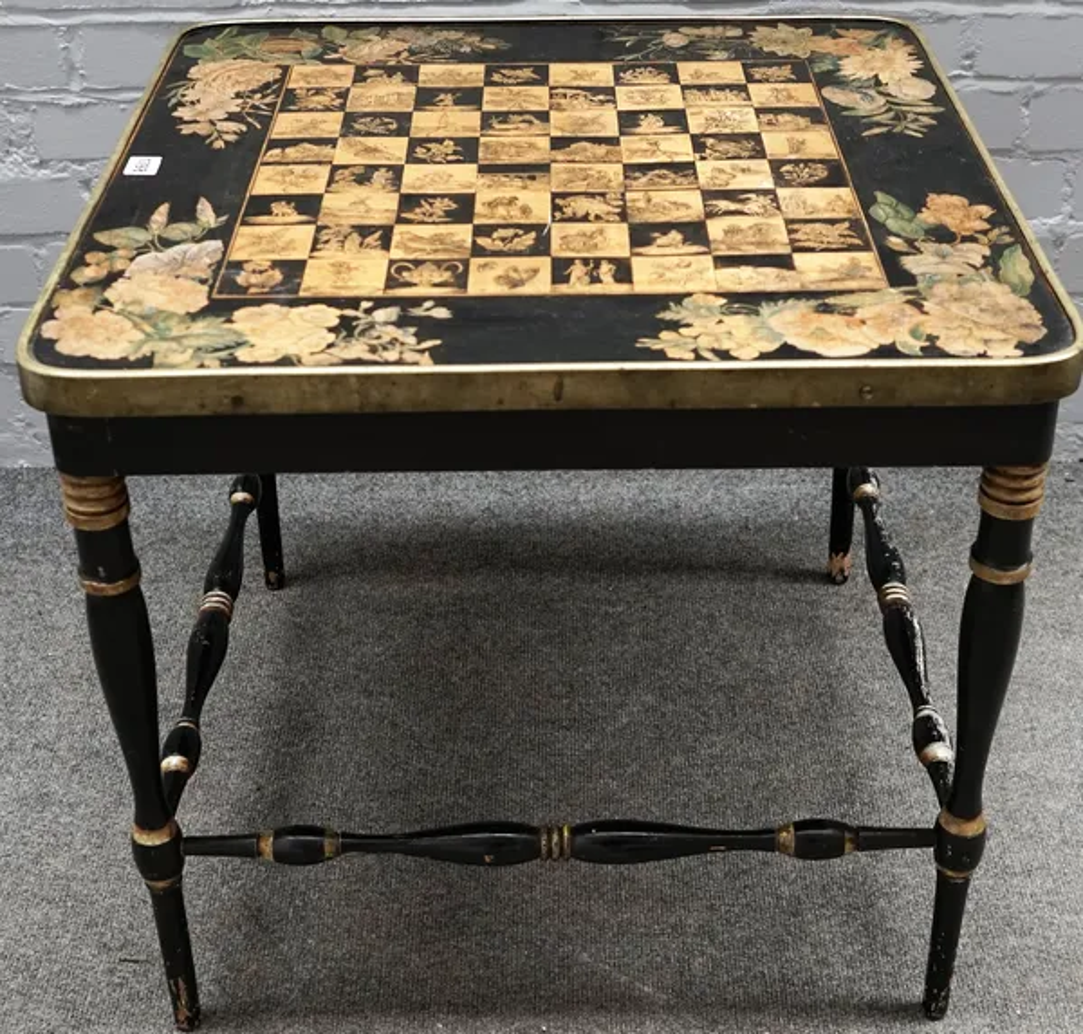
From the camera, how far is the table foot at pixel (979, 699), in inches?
Roughly 65.3 in.

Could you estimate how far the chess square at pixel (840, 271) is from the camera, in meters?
Roughly 1.632 m.

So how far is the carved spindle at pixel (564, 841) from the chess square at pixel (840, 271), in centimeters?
Roughly 41.9 cm.

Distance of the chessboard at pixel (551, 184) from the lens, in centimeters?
Roughly 174.4 cm.

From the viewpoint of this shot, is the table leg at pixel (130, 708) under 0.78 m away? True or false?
False.

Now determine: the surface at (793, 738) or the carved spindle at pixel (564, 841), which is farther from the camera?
The surface at (793, 738).

